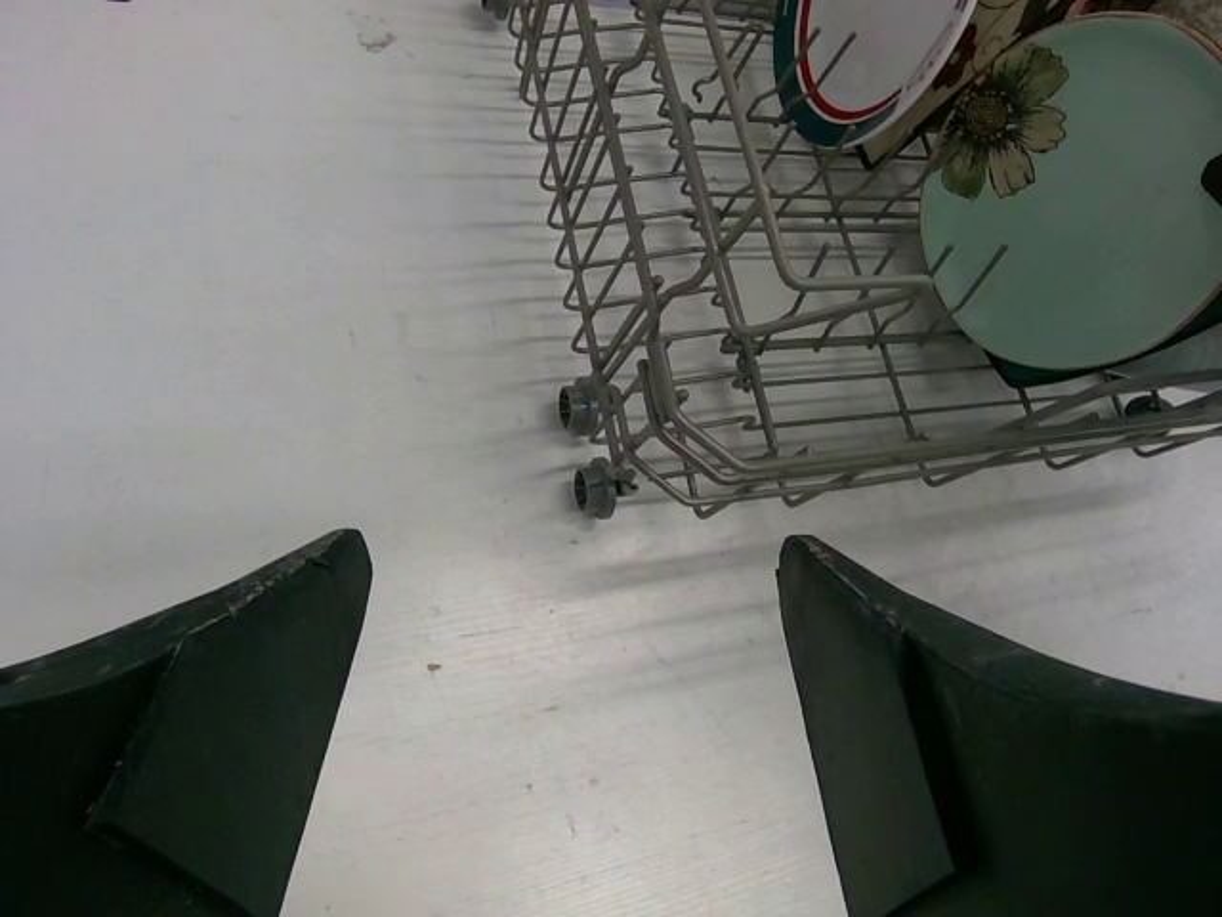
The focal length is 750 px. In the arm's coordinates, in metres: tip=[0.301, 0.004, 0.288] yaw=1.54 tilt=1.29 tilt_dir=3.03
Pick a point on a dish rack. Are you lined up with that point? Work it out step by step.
Dish rack: at (739, 386)
Spot straight below the gripper: (442, 692)
Gap right in the image: about 0.174 m
Gap up in the image: about 0.196 m
Image right, in the arm's axes = (cos(yaw), sin(yaw)) = (cos(1.54), sin(1.54)) = (0.031, 1.000)
Image up, in the arm's axes = (-sin(yaw), cos(yaw)) = (-1.000, 0.031)
Move = gap right * image right + gap up * image up = 0.174 * (0.031, 1.000) + 0.196 * (-1.000, 0.031) = (-0.191, 0.180) m
Target = tip + move = (0.301, 0.004) + (-0.191, 0.180) = (0.110, 0.184) m
Length of the move = sqrt((-0.191)^2 + 0.180^2) = 0.262 m
Lined up (within 0.02 m)? 0.262 >= 0.02, so no
